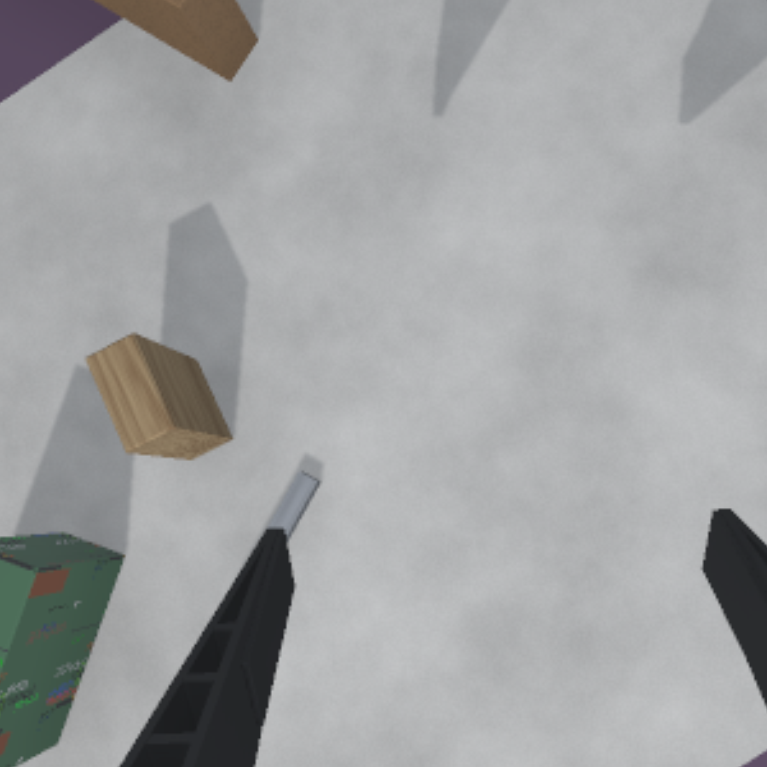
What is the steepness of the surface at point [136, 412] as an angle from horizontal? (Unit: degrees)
0°
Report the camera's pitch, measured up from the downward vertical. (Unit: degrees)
14°
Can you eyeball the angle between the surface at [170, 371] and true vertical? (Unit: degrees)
0°
